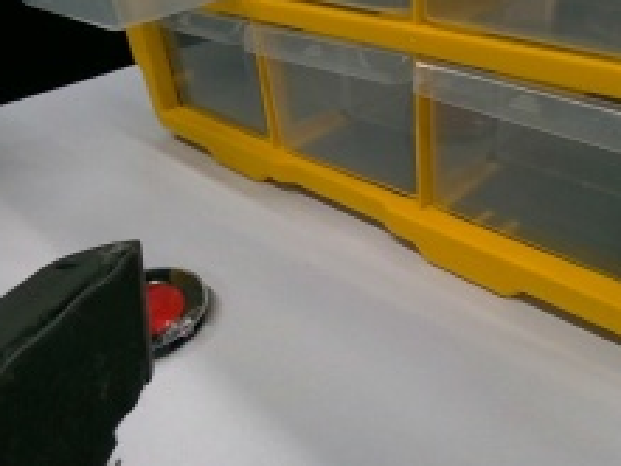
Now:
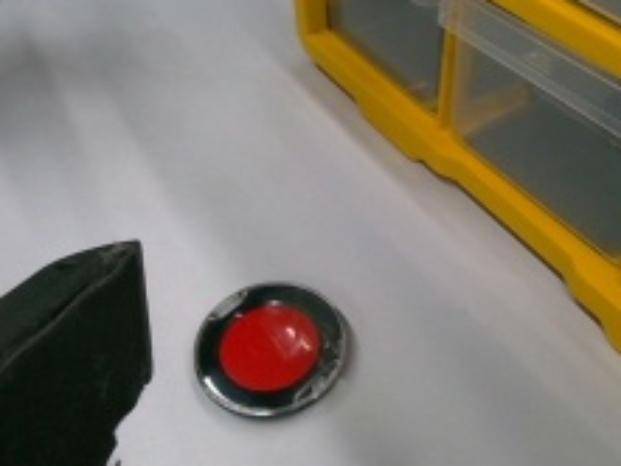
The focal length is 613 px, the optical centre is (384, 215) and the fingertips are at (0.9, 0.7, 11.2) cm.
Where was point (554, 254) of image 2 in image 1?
[371, 205]
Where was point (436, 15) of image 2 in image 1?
[244, 46]
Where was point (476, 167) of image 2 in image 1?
[305, 165]
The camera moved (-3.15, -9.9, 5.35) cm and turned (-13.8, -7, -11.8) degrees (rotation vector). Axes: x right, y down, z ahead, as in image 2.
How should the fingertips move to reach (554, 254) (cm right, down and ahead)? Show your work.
Same point in image 1: (371, 205)
Lens distortion: small
With the camera's turn undone = (371, 205) rotated by (13.8, 7, 11.8) degrees = (465, 60)
Shift in y = 60 − 254 = -194 px
Pixels from centre = 60 − 215 = -155 px
Depth = (focal length × move down − pixels from centre × move ahead) / shift = (613 × (-9.9) − (-155) × 5.35) / (-194) = (-6068.7 − (-829.25)) / (-194) = -5239.45 / (-194) = 27.0 cm
Right of the camera = (x − centre x) × depth / focal length = (554 − 384) × 27.0 / 613 = 7.5 cm
Down from the camera = (y − centre y) × depth / focal length = (254 − 215) × 27.0 / 613 = 1.7 cm
From the fingertips = (right, down, depth) − fingertips = (7.5, 1.7, 27.0) − (0.9, 0.7, 11.2) = (6.6, 1.0, 15.8) cm
Is that point where the fingertips would close? no
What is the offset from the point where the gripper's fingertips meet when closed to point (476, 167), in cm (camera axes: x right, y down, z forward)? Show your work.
Same point in image 1: (305, 165)
Lens distortion: small
With the camera's turn undone = (305, 165) rotated by (13.8, 7, 11.8) degrees = (406, 4)
Shift in y = 4 − 167 = -163 px
Pixels from centre = 4 − 215 = -211 px
Depth = (focal length × move down − pixels from centre × move ahead) / shift = (613 × (-9.9) − (-211) × 5.35) / (-163) = (-6068.7 − (-1128.85)) / (-163) = -4939.85 / (-163) = 30.3 cm
Right of the camera = (x − centre x) × depth / focal length = (476 − 384) × 30.3 / 613 = 4.5 cm
Down from the camera = (y − centre y) × depth / focal length = (167 − 215) × 30.3 / 613 = -2.4 cm
From the fingertips = (right, down, depth) − fingertips = (4.5, -2.4, 30.3) − (0.9, 0.7, 11.2) = (3.6, -3.1, 19.1) cm
Is that point where the fingertips would close? no
